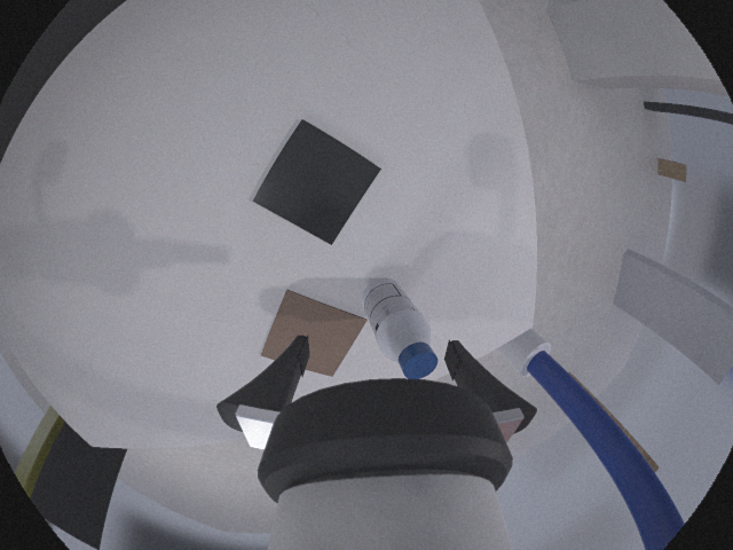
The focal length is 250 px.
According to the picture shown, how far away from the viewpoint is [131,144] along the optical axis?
0.16 m

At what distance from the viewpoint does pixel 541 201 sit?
1.02 m

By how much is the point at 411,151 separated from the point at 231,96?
192mm

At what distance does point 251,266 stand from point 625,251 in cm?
276.5

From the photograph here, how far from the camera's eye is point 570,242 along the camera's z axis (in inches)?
46.21

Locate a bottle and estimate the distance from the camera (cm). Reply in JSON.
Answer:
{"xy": [399, 328], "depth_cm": 20.5}

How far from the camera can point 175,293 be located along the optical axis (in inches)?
9.37

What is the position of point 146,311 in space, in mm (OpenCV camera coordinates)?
(-285, 47, 235)

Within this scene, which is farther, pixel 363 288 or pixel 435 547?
pixel 363 288

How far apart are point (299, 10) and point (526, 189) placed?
1.145 ft

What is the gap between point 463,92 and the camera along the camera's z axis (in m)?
0.22

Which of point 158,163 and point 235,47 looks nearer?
point 235,47

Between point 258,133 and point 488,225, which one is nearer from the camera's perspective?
point 258,133

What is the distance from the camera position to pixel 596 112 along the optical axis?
866mm

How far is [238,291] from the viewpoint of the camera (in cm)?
25.5

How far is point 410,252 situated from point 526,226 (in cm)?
18.2

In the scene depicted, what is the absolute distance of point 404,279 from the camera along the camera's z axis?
0.956 feet

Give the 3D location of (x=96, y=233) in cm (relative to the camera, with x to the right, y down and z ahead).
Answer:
(-33.8, -5.2, 18.1)

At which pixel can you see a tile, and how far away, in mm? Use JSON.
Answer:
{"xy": [316, 182], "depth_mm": 225}
